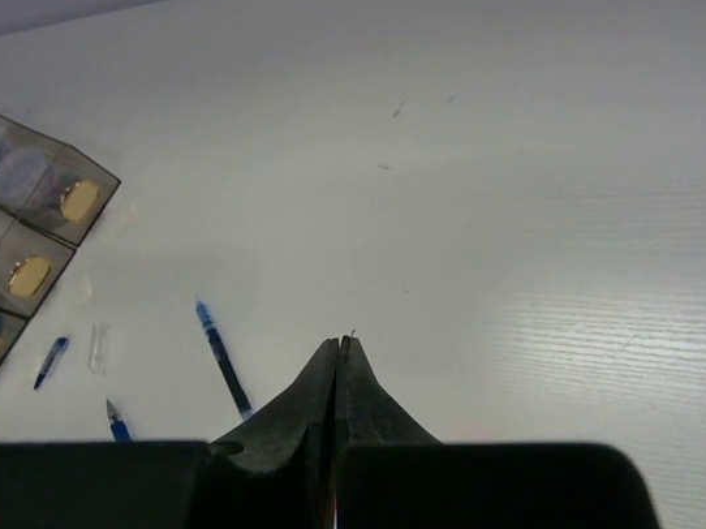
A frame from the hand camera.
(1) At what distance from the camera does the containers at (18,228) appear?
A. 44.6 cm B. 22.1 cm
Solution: A
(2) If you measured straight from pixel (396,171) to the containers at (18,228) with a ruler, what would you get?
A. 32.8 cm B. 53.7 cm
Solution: A
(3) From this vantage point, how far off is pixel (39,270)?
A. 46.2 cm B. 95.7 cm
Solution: A
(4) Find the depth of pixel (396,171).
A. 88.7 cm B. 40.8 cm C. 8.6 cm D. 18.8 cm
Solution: B
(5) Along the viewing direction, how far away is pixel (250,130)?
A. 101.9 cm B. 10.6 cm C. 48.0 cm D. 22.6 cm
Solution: C
